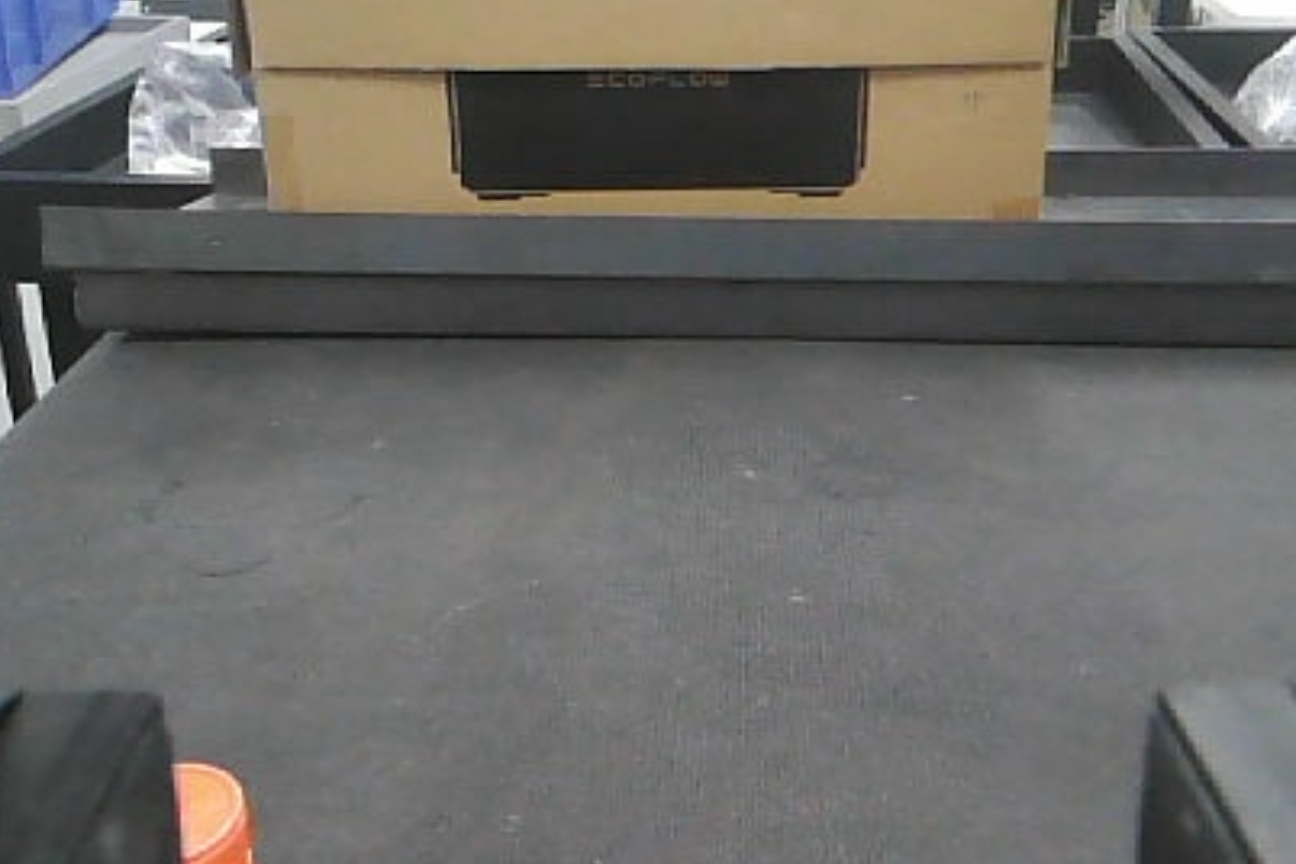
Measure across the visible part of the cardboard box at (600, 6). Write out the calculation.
Physical size: about 44.2 cm
Edge pixels: (246, 6), (1059, 6)
Size in pixels = 1059 - 246 = 813 px
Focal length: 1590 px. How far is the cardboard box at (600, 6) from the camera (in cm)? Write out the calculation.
Depth = focal length * physical size / size in pixels = 1590 * 44.2 / 813 = 86.4 cm
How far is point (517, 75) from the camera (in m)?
0.889
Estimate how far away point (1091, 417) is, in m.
0.822
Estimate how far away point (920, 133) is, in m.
0.899
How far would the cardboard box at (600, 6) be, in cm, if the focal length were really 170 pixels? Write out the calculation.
Depth = focal length * physical size / size in pixels = 170 * 44.2 / 813 = 9.2 cm
